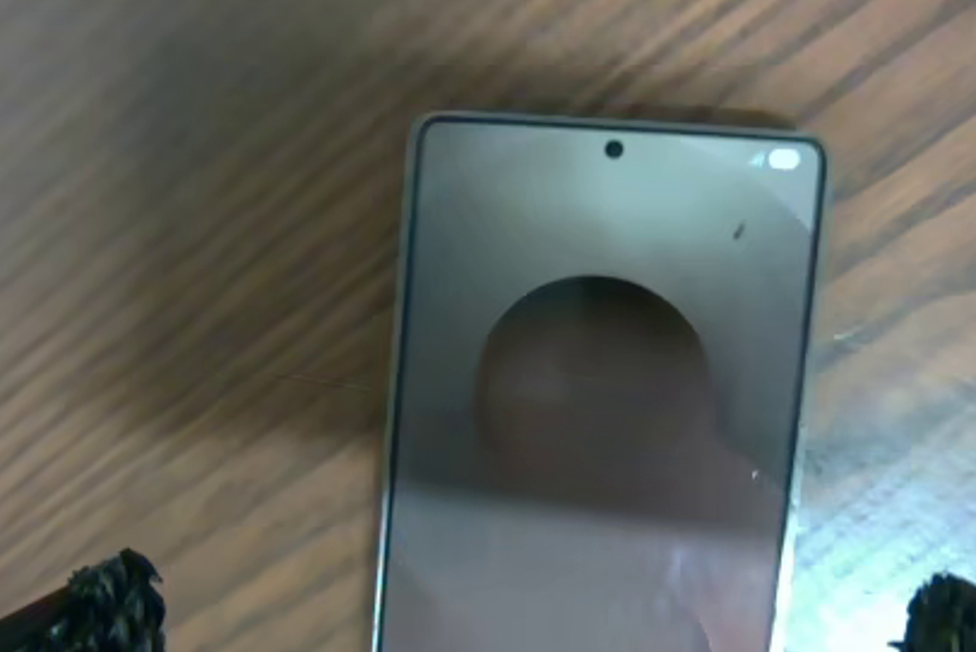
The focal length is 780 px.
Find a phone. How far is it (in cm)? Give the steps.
Position in the image: (609, 258)
Opposite edges: (388, 439), (796, 470)
Size in the image = √((796 − 388)² + (470 − 439)²) = 409 px
Physical size ≈ 7.8 cm
Depth = focal length × physical size / size in the image = 780 × 7.8 / 409 = 14.9 cm
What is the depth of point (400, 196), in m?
0.16
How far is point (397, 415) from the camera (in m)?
0.15
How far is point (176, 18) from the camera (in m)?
0.16
